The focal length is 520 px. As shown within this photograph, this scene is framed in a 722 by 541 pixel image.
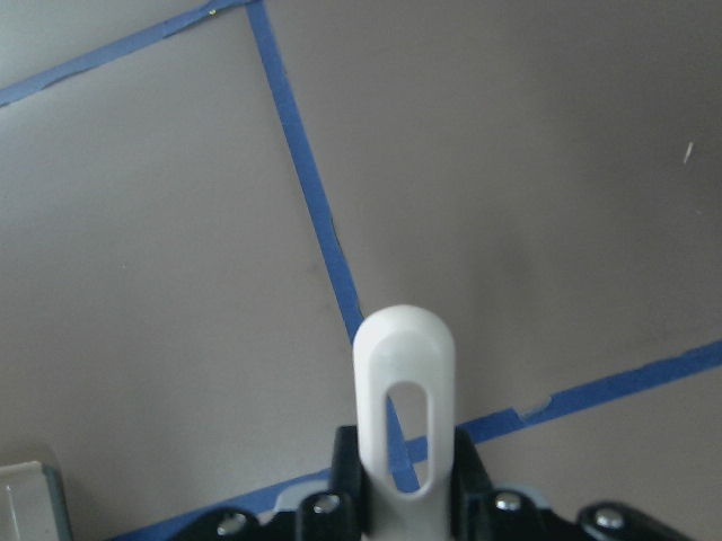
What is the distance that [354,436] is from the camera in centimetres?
15.0

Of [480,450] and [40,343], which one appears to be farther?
[40,343]

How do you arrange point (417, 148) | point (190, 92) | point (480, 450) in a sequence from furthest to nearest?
point (190, 92), point (417, 148), point (480, 450)

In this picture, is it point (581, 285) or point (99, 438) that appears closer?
point (581, 285)

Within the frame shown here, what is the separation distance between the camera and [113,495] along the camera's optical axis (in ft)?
0.816

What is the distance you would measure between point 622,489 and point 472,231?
12.7 centimetres

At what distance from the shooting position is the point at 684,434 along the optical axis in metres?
0.219

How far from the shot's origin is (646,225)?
9.10 inches

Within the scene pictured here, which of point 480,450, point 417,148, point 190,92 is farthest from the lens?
point 190,92

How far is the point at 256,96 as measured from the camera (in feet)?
0.867

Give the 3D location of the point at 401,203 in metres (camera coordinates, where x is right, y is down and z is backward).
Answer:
(0.018, -0.033, -0.247)

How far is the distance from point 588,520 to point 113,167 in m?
0.262

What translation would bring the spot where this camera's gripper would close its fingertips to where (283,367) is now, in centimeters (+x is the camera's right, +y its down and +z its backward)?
(-4.9, -1.3, -8.4)

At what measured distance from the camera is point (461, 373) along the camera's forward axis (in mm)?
234

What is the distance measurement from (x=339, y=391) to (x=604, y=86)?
18.6 centimetres

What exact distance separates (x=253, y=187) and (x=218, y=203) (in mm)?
19

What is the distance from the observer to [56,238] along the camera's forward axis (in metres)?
0.270

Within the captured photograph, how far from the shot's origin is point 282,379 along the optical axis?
0.244 metres

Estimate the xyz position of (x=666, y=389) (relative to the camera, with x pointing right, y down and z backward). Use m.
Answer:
(0.129, 0.050, -0.222)

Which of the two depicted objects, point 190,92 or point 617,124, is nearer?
point 617,124

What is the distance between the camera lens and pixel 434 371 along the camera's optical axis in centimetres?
13.1

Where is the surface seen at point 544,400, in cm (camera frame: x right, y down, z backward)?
(7.9, 5.6, -22.8)

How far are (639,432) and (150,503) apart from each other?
22.2 centimetres

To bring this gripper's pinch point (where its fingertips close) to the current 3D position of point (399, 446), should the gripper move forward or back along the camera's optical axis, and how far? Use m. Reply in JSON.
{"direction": "forward", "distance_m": 0.072}

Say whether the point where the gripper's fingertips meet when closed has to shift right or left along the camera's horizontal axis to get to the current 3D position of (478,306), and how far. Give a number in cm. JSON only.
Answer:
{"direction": "right", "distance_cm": 4.0}

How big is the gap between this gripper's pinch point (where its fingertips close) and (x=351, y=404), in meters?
0.080

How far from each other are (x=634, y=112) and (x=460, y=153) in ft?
0.263
